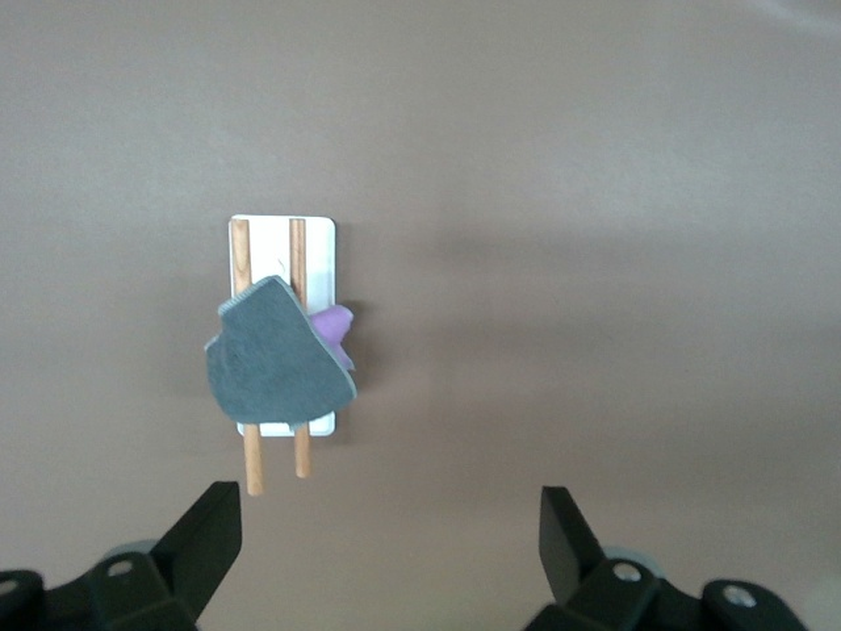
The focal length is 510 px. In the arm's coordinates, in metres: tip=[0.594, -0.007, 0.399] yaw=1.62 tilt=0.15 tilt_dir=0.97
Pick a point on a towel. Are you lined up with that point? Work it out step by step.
Towel: pixel (279, 367)
Spot straight below the gripper: (371, 314)
Gap right in the picture: about -0.079 m
Gap up in the picture: about -0.020 m
Picture right, in the arm's axes = (cos(yaw), sin(yaw)) = (cos(1.62), sin(1.62)) = (-0.049, 0.999)
Picture up, in the arm's axes = (-sin(yaw), cos(yaw)) = (-0.999, -0.049)
Move = gap right * picture right + gap up * picture up = -0.079 * (-0.049, 0.999) + (-0.020) * (-0.999, -0.049) = (0.024, -0.078) m
Goal = tip + move = (0.594, -0.007) + (0.024, -0.078) = (0.618, -0.085) m
Distance to move = sqrt(0.024^2 + (-0.078)^2) = 0.082 m
Lined up (within 0.02 m)? 0.082 >= 0.02, so no
